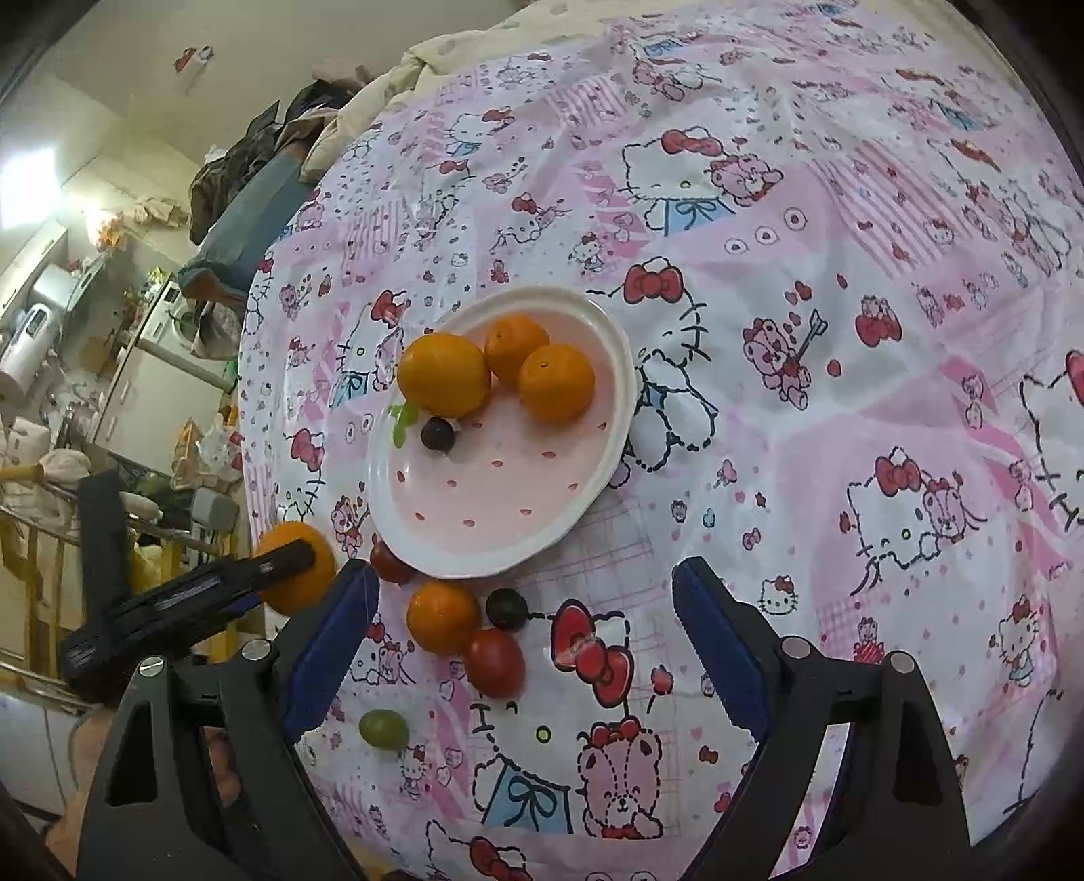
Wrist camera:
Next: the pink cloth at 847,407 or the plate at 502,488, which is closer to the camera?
The pink cloth is nearer.
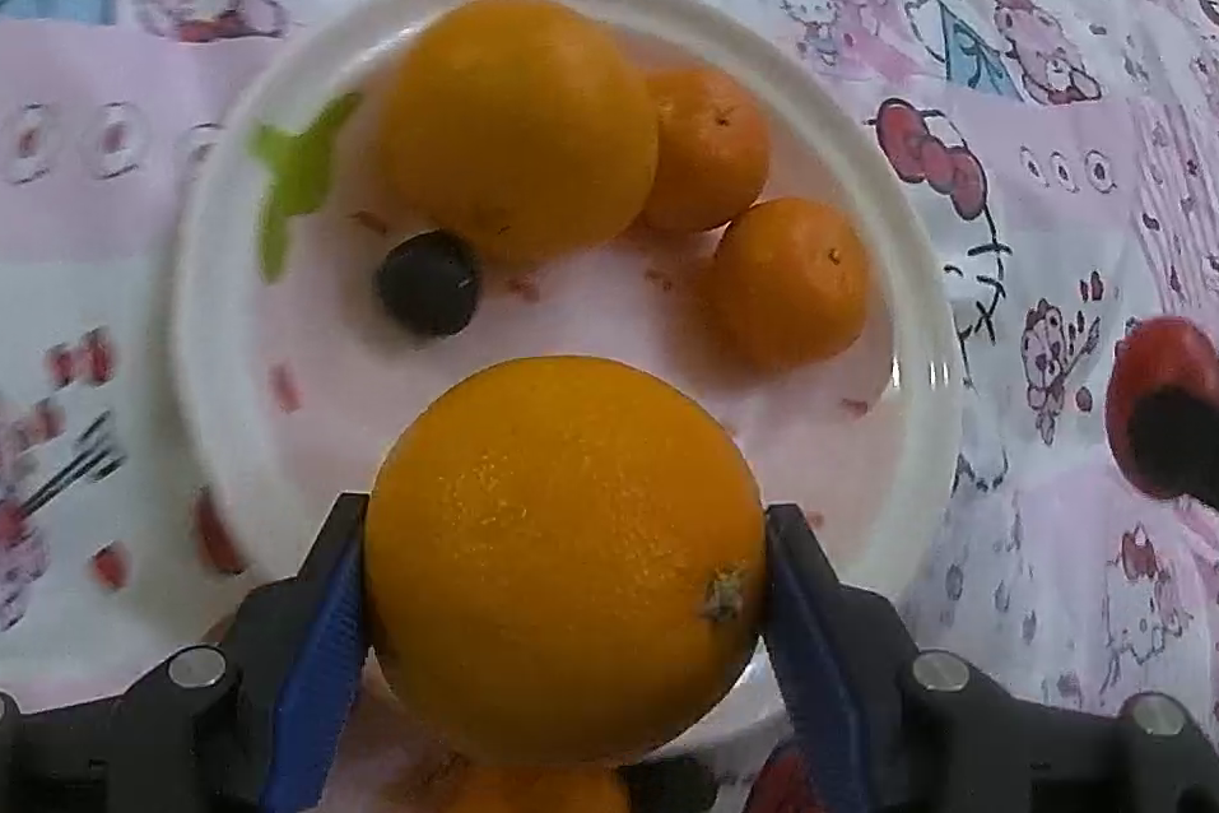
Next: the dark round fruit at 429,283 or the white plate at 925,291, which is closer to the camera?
The dark round fruit is nearer.
